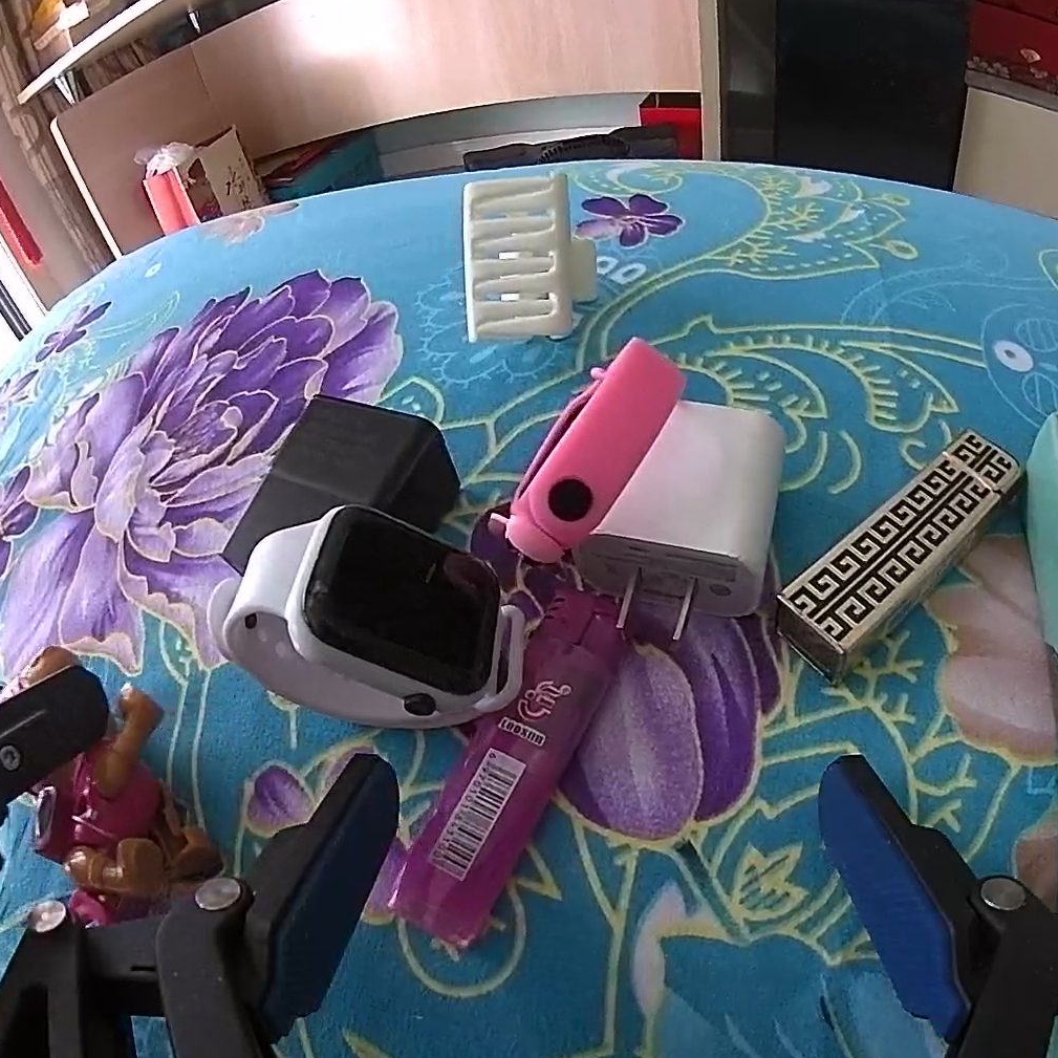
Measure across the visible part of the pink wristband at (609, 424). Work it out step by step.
True size ≈ 5.2 cm
Opposite edges: (522, 554), (659, 353)
Size in the image = √((659 - 522)² + (554 - 353)²) = 243 px
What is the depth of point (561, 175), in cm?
15.7
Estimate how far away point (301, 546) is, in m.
0.108
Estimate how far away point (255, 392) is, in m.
0.210
